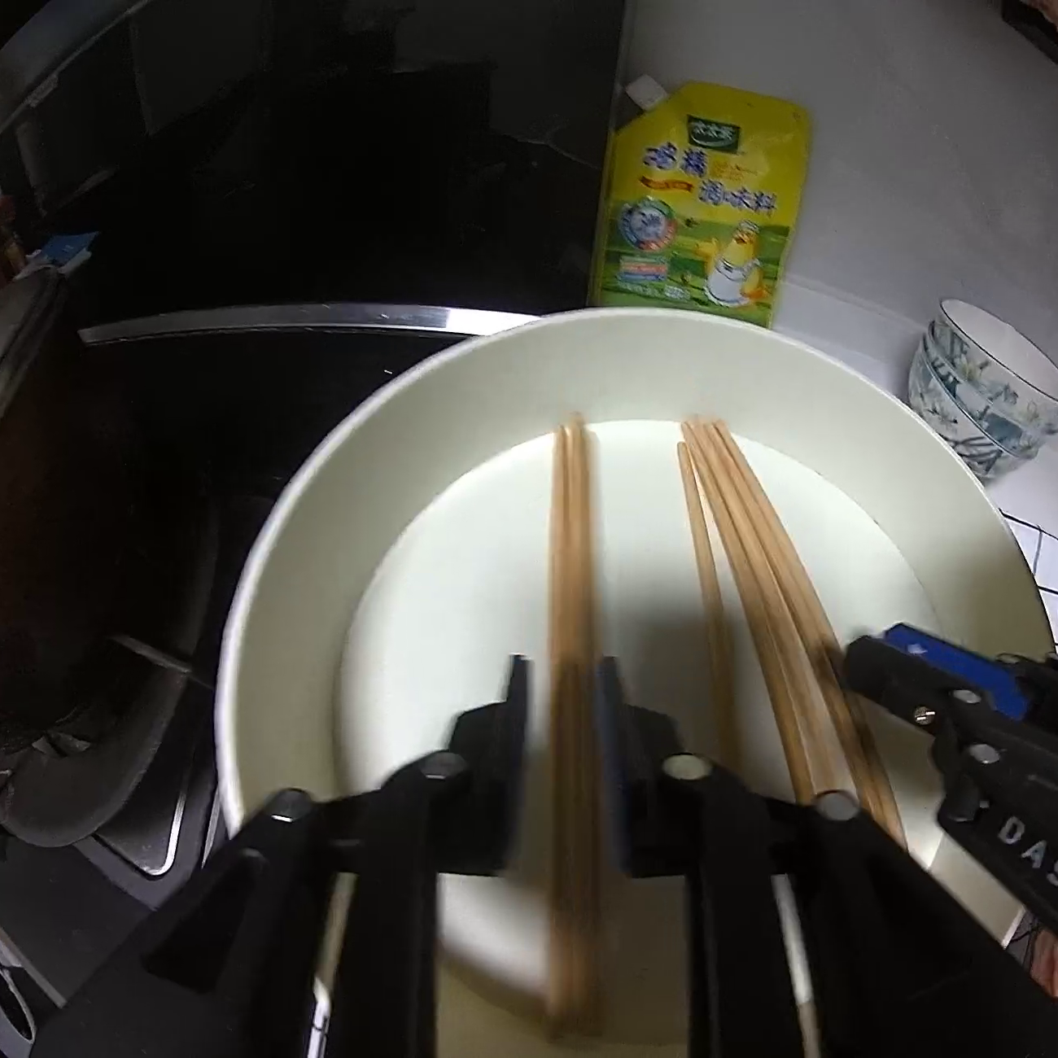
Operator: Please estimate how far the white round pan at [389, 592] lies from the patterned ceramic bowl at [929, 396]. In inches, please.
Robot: around 12.9 in
